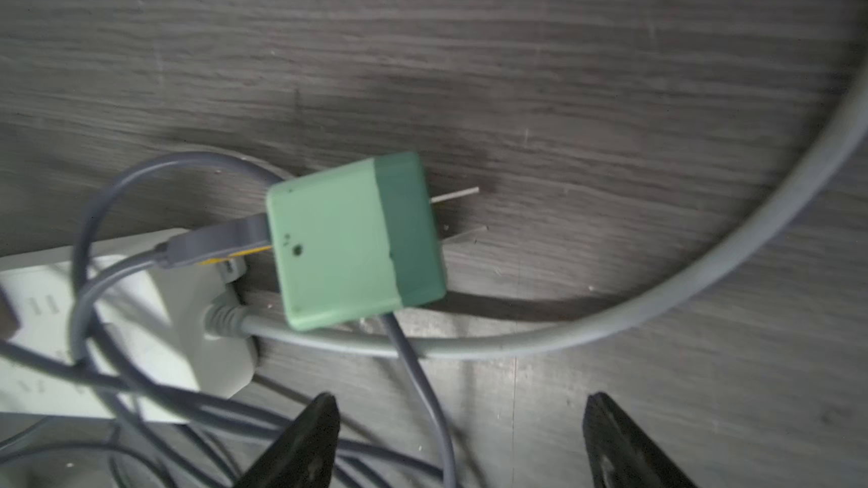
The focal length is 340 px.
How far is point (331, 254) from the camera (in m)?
0.10
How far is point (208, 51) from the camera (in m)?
0.13
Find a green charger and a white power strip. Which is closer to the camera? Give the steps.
Green charger: pixel (352, 217), depth ≈ 9.8 cm
White power strip: pixel (153, 308), depth ≈ 13.0 cm
Comparison: 9.8 < 13.0
Closer: green charger
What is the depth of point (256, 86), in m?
0.13
